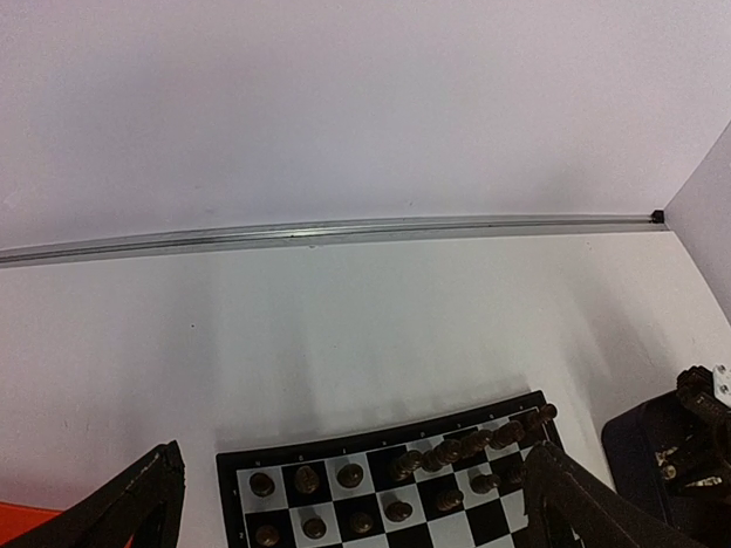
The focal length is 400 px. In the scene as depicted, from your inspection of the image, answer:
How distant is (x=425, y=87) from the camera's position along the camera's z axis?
13.26 inches

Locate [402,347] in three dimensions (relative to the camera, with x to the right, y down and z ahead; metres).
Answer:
(0.033, 0.066, 0.354)

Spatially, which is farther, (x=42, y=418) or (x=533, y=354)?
(x=533, y=354)

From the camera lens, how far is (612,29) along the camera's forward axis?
0.302 meters

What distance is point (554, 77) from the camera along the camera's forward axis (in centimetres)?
34.7

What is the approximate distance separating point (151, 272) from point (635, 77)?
0.578m

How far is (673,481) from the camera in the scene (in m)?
0.272

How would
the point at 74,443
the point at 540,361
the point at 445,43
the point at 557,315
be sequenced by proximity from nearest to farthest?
the point at 74,443 < the point at 445,43 < the point at 540,361 < the point at 557,315

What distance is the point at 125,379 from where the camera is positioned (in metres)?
0.288

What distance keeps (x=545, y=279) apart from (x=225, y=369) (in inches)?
14.04

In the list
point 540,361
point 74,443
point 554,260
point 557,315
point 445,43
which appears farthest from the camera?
point 554,260

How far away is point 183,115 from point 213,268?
0.490ft

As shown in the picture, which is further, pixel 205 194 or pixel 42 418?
pixel 205 194

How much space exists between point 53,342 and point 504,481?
0.414 m

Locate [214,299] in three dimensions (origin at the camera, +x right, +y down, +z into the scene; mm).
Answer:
(-139, 24, 351)

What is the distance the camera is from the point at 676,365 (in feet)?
1.284

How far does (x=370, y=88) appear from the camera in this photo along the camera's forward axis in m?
0.327

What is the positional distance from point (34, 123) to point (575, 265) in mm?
614

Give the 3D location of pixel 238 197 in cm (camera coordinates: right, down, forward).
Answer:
(-13.2, -8.0, 39.4)

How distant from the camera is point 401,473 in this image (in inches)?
10.21

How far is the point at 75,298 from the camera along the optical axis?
0.320 meters

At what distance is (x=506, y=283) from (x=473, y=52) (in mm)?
244

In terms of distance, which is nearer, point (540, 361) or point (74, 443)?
point (74, 443)
